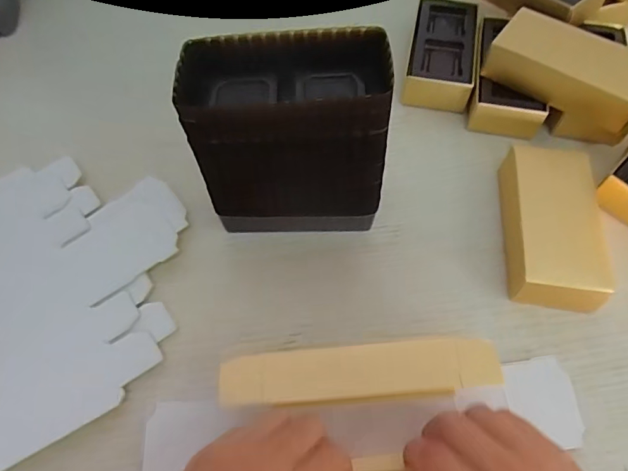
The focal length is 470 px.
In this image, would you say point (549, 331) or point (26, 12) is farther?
point (26, 12)

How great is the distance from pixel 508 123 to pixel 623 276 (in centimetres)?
14.3

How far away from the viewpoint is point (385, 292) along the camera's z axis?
0.320 m

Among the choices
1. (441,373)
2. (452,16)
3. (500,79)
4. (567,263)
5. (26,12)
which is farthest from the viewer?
(26,12)

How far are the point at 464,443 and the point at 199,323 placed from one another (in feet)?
0.579

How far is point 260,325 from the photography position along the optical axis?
0.309 m

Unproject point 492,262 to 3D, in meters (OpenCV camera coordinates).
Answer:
(0.126, 0.019, 0.330)

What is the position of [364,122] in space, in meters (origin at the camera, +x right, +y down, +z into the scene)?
(0.027, -0.061, 0.251)

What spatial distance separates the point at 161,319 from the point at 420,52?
30.2cm

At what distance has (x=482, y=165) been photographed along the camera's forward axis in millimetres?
377

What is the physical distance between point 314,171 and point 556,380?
19.3cm

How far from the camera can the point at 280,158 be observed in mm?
271

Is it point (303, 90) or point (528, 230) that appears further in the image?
point (528, 230)

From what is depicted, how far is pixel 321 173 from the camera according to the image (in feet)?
0.928

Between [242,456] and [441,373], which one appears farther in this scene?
[441,373]

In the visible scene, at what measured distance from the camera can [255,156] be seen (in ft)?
0.887

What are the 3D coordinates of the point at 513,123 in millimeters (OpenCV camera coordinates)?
(160, -90, 376)

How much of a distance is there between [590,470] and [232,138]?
0.273 meters

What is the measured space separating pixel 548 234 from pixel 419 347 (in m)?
0.118

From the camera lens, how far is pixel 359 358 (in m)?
0.267

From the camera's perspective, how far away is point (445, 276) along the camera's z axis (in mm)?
324

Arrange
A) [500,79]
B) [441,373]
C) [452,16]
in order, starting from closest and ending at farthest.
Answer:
[441,373]
[500,79]
[452,16]

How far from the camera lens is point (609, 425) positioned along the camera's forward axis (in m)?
0.275
